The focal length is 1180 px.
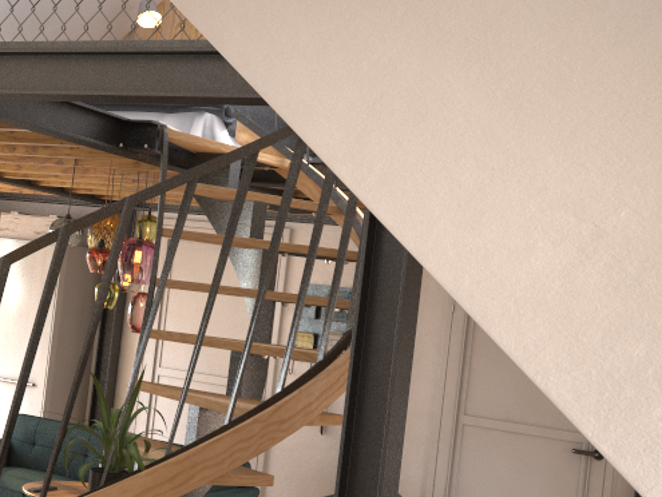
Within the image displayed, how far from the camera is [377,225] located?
3405 millimetres

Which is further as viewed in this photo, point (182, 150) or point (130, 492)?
point (182, 150)

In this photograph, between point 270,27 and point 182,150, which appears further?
point 182,150

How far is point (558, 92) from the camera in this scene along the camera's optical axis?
1.35 m

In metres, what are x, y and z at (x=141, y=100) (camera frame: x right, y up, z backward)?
(-0.62, 0.48, -3.81)

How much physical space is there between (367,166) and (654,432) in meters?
0.44

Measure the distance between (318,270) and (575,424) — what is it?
24.3 feet

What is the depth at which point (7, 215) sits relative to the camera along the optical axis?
30.4 feet

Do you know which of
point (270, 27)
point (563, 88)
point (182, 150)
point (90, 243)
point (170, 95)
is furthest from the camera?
point (90, 243)

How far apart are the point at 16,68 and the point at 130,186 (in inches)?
154

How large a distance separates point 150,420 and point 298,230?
75.4 inches

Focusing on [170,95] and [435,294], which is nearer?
[170,95]

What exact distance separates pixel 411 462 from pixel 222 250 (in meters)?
4.36

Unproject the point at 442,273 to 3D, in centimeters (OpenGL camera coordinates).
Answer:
(13, -3, -138)

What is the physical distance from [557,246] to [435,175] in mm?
163

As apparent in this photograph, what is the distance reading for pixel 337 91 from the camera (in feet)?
4.78

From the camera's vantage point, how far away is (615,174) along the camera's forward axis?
51.8 inches

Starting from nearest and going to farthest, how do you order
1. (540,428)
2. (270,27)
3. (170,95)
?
(270,27)
(170,95)
(540,428)

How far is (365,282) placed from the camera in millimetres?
3372

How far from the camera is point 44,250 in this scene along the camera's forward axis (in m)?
9.04

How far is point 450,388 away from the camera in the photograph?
8.21 meters

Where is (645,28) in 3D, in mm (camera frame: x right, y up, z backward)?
(333, 235, -1317)

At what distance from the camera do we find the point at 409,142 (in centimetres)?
141
